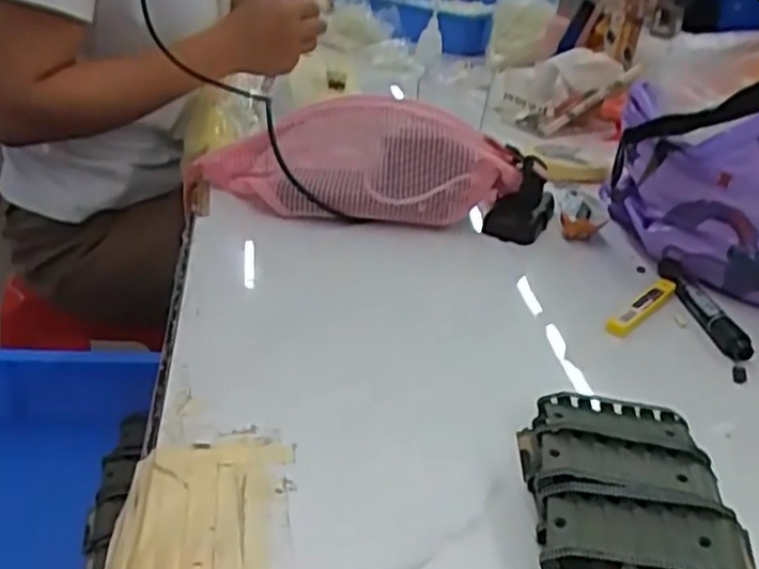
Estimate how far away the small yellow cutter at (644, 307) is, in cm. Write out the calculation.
Edge pixels: (609, 333), (673, 282)
Actual size across the line of sight ≈ 6.5 cm
Apparent size = √((673 - 609)² + (333 - 282)²) = 82 px
Focal length ≈ 770 px
Depth = focal length · actual size / apparent size = 770 · 6.5 / 82 = 61.0 cm
